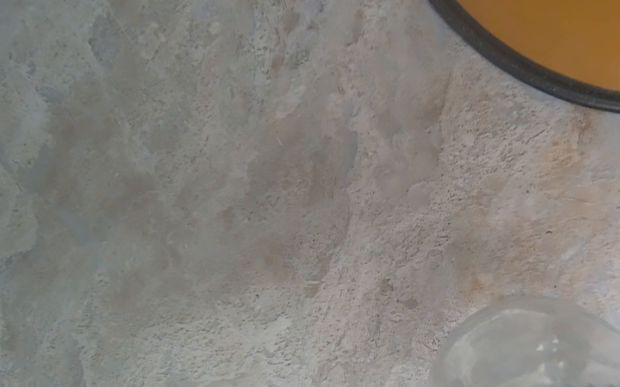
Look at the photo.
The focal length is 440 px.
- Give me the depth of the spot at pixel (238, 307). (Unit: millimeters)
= 209
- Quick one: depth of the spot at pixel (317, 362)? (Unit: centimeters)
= 19.6
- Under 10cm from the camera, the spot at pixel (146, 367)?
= no
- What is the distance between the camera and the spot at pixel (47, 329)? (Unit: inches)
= 9.6
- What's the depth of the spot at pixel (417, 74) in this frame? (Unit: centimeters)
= 18.0
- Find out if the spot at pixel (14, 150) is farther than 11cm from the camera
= yes
